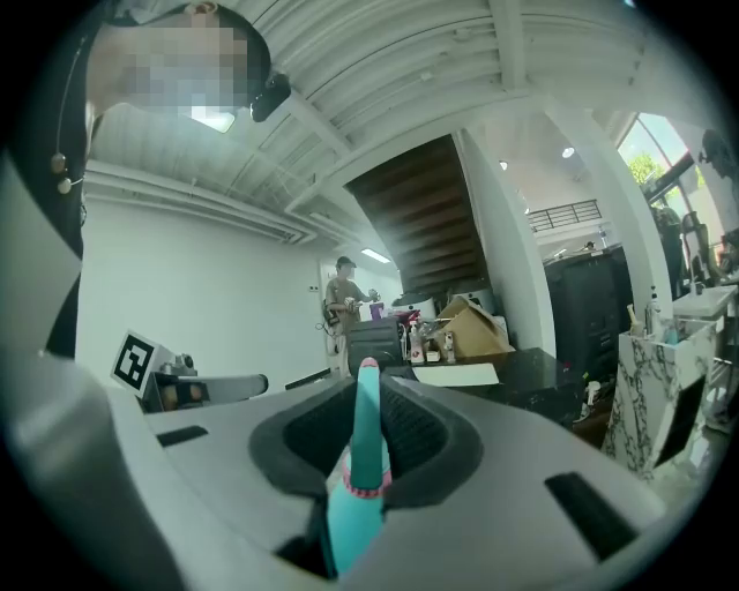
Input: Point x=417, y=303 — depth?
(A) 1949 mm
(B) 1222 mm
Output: A
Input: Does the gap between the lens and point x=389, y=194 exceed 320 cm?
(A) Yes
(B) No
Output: B
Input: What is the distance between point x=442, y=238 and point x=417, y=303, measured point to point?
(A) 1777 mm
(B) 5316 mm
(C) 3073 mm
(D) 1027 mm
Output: D
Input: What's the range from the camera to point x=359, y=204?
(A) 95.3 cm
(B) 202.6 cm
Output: B
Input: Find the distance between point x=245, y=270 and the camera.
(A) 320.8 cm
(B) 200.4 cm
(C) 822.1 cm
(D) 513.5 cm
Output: B
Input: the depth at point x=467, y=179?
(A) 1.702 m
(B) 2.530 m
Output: A
